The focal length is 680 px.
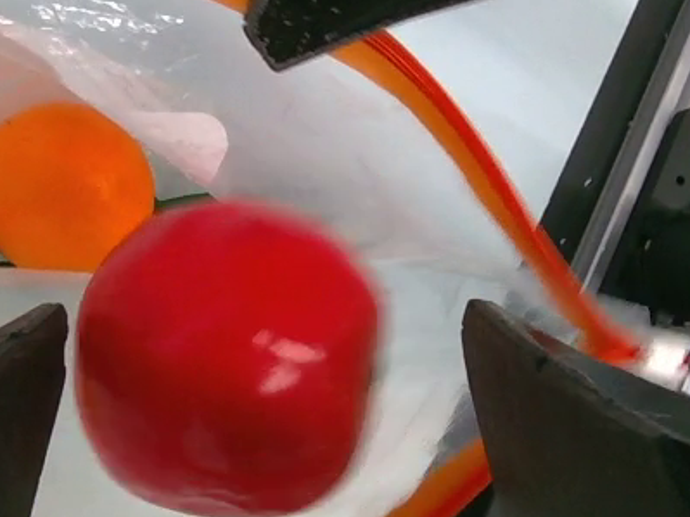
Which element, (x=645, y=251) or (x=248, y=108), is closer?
(x=248, y=108)

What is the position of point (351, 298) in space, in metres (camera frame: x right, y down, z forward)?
(0.001, 0.008, 0.143)

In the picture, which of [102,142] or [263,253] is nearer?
[263,253]

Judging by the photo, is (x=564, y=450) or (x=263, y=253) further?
(x=263, y=253)

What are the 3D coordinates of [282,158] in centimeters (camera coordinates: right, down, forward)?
(-3.4, -5.4, 35.5)

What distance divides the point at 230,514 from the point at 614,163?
1.274 ft

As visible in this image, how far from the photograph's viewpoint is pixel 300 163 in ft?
1.177

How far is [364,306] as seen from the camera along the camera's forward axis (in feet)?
0.474

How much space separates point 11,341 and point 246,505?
55 mm

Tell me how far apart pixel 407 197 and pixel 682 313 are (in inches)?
6.79

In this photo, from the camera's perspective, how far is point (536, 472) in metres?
0.114

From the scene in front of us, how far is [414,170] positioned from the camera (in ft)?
1.258

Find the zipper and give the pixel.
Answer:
(457, 163)

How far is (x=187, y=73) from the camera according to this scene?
342 millimetres

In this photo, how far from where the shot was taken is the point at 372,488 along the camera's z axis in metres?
0.363

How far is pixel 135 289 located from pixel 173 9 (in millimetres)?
251

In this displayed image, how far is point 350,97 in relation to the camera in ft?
1.219

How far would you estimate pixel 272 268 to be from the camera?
136mm

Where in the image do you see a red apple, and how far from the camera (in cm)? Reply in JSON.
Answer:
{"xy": [227, 357], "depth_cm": 12.6}
